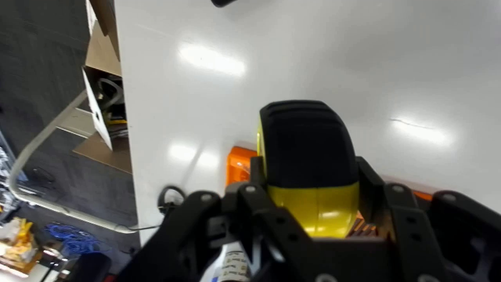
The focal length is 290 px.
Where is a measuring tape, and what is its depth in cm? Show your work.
Pixel: (307, 144)
Edge pixels: (265, 180), (355, 158)
Size in pixels = sqrt((355 - 265)^2 + (180 - 158)^2) = 93 px
Actual size ≈ 4.6 cm
Depth = focal length * actual size / size in pixels = 290 * 4.6 / 93 = 14.3 cm
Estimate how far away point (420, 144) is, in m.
0.27
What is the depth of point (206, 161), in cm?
35.8
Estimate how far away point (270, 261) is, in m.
0.09
